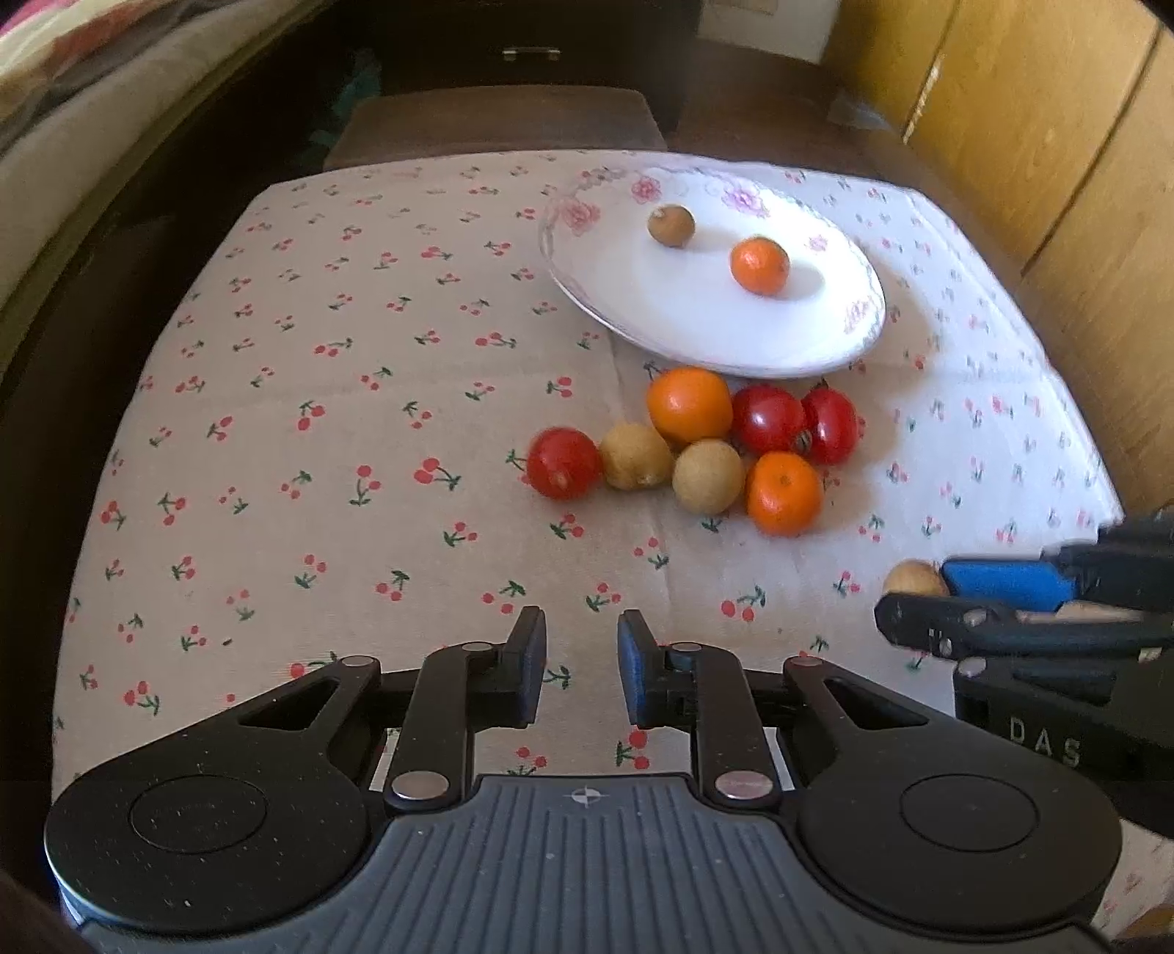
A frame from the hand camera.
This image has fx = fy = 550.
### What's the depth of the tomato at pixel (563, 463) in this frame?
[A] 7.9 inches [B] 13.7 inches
[A]

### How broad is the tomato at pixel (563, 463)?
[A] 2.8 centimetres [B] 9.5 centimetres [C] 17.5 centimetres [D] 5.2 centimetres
[A]

